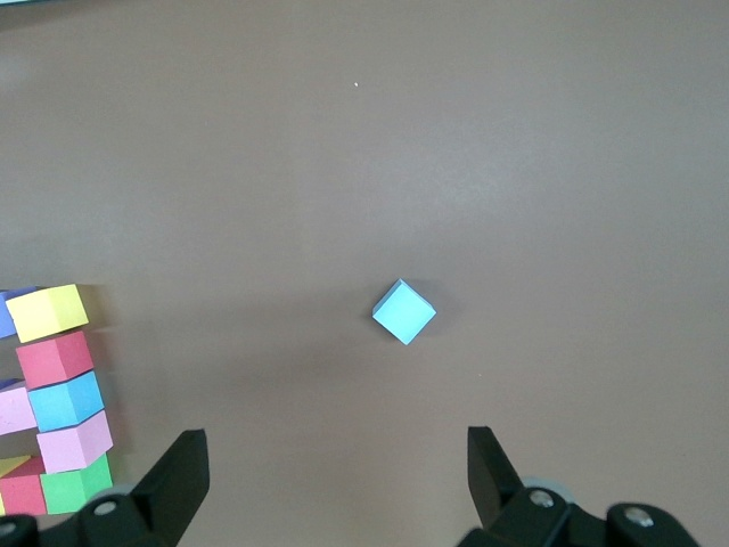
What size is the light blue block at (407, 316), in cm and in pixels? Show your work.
Actual size ≈ 6.5 cm
Edges: (385, 296), (421, 329)
Size in the image = sqrt((421 - 385)^2 + (329 - 296)^2) = 49 px
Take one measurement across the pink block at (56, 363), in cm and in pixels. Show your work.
Actual size ≈ 6.0 cm
Edges: (50, 339), (60, 380)
Size in the image = sqrt((60 - 50)^2 + (380 - 339)^2) = 42 px
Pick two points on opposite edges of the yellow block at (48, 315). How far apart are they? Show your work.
Actual size ≈ 6.0 cm
Edges: (40, 290), (54, 333)
Size in the image = sqrt((54 - 40)^2 + (333 - 290)^2) = 45 px
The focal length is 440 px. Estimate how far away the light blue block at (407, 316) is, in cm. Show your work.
Depth = focal length * actual size / size in the image = 440 * 6.5 / 49 = 58.4 cm
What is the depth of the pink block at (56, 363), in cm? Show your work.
Depth = focal length * actual size / size in the image = 440 * 6.0 / 42 = 62.9 cm
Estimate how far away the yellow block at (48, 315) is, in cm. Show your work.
Depth = focal length * actual size / size in the image = 440 * 6.0 / 45 = 58.7 cm
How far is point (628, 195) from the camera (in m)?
0.611
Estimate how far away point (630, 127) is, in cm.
60.0
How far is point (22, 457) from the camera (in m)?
0.689
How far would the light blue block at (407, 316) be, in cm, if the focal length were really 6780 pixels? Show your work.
Depth = focal length * actual size / size in the image = 6780 * 6.5 / 49 = 899.4 cm
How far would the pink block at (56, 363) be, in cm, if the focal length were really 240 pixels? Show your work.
Depth = focal length * actual size / size in the image = 240 * 6.0 / 42 = 34.3 cm
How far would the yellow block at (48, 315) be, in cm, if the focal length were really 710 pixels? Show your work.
Depth = focal length * actual size / size in the image = 710 * 6.0 / 45 = 94.7 cm
